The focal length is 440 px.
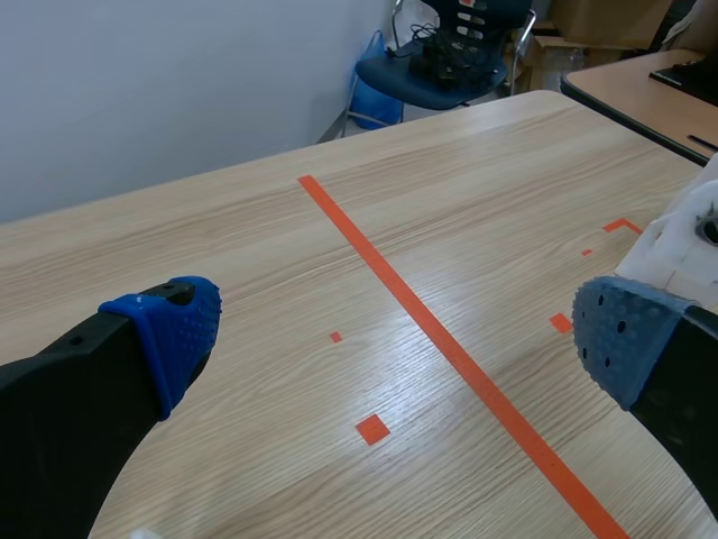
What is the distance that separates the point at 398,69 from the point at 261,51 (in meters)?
0.559

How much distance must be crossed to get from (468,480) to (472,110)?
58.5 cm

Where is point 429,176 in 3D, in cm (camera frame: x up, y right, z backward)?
(13.3, 8.7, -57.6)

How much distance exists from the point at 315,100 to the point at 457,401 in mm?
1516

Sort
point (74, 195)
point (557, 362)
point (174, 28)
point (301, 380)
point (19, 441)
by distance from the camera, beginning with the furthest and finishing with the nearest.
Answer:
point (174, 28), point (74, 195), point (557, 362), point (301, 380), point (19, 441)

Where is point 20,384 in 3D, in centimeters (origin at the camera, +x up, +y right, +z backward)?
(-1.5, -4.8, -6.1)

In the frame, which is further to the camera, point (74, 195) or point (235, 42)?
point (235, 42)

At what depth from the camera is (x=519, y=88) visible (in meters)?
2.177

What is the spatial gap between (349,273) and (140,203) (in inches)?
10.15

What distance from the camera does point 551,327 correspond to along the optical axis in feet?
1.369

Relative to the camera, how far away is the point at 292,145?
159.9cm

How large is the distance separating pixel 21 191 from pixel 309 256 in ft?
1.959

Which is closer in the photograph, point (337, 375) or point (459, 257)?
point (337, 375)

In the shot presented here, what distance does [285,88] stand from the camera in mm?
1402

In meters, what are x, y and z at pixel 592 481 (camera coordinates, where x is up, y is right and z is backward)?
(-0.149, 0.169, -0.320)

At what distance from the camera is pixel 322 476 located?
310mm

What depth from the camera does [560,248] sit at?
0.496 meters

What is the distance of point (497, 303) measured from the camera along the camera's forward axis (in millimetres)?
433

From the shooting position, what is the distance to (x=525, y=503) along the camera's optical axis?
306mm

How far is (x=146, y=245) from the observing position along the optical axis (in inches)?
17.93

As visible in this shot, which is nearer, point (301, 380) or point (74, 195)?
point (301, 380)

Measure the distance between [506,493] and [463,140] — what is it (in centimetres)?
49.0

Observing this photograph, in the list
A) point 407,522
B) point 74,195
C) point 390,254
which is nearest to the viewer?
point 407,522
